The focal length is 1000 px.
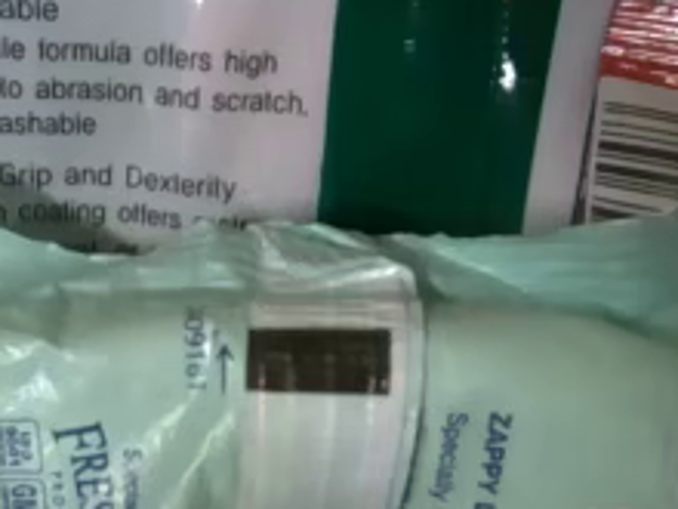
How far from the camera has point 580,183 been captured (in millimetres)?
94

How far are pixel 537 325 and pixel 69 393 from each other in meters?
0.037

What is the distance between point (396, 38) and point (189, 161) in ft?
0.072

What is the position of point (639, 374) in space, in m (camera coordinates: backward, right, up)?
(-0.082, 0.024, -0.010)

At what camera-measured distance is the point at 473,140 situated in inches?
3.71

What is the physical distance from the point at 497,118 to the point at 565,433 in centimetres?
3.0

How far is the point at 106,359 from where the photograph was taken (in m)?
0.076

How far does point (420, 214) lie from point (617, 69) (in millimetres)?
21

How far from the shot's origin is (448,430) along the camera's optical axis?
7.9 centimetres

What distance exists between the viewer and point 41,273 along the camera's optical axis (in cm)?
8.2

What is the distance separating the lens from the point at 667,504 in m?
0.083

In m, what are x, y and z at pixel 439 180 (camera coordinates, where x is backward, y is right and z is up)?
(-0.095, 0.009, 0.007)

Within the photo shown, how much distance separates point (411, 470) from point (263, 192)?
31mm

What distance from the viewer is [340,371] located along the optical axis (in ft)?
0.253

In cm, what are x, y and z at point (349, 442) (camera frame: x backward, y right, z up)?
(-7.8, 0.1, -1.5)

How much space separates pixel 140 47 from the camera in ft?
0.302

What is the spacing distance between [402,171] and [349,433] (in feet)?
0.092

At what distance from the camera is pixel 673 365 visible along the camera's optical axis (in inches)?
3.26
